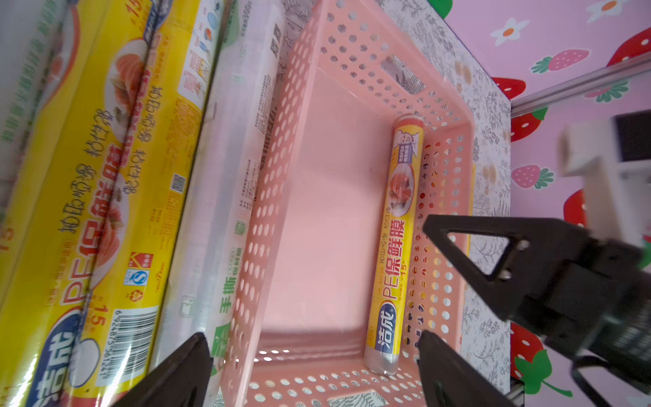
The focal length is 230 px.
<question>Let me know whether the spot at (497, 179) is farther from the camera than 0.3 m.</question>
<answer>Yes.</answer>
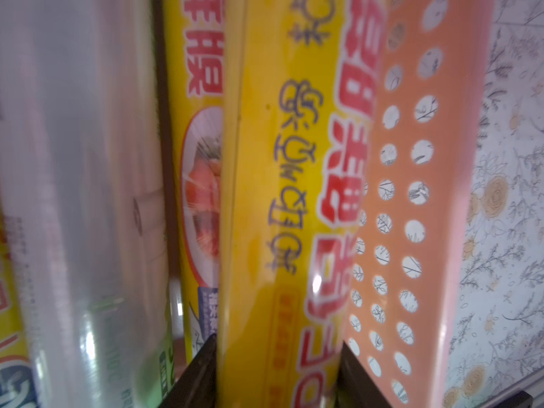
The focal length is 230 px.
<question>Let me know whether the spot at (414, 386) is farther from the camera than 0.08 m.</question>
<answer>Yes.</answer>
